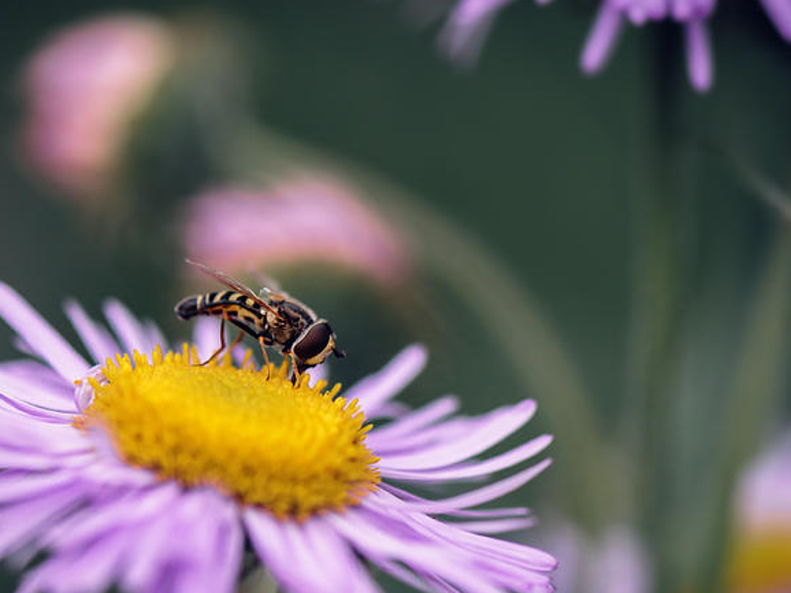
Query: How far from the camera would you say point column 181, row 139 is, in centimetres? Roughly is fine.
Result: Estimated at 14 cm.
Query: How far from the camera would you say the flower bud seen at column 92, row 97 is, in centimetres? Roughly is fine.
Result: Estimated at 14 cm.
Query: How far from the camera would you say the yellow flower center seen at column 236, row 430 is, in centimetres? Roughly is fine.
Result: Estimated at 8 cm.
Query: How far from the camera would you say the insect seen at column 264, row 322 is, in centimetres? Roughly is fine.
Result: Estimated at 11 cm.
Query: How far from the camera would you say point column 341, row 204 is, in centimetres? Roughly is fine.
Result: Estimated at 13 cm.
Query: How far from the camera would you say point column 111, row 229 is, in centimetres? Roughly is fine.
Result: Estimated at 14 cm.
